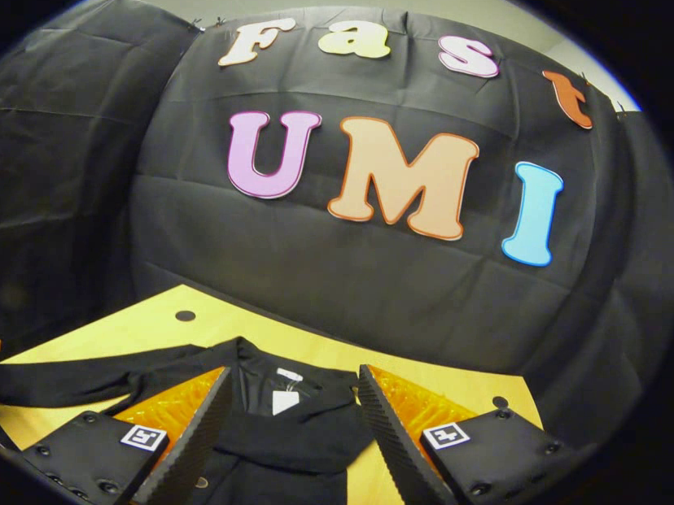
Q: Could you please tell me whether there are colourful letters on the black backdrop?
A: Yes, there are.
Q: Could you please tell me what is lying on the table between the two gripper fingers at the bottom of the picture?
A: It is a black garment with a white tag near its neckline.
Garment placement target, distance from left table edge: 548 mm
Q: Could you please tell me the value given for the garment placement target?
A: The garment placement target is given as 548 mm from the left table edge.
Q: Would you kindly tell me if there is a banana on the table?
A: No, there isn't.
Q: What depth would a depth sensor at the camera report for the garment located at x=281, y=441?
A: Around 289mm.
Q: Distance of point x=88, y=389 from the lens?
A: Its depth is about 225mm.
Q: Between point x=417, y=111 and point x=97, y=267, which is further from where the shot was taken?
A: I think point x=97, y=267.
